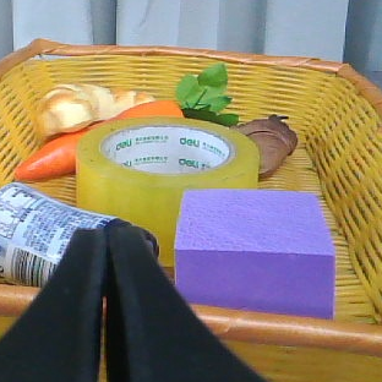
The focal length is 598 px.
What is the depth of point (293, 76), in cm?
51.3
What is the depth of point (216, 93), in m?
0.495
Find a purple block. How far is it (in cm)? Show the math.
Location: (255, 231)
Endpoints: (176, 248), (335, 256)
Span in the image = sqrt((335 - 176)^2 + (256 - 248)^2) = 159 px
Actual span: about 6.1 cm
Depth = focal length * actual span / span in the image = 598 * 6.1 / 159 = 22.9 cm
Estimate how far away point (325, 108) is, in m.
0.490
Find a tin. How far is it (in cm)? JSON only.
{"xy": [31, 234], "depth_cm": 28.7}
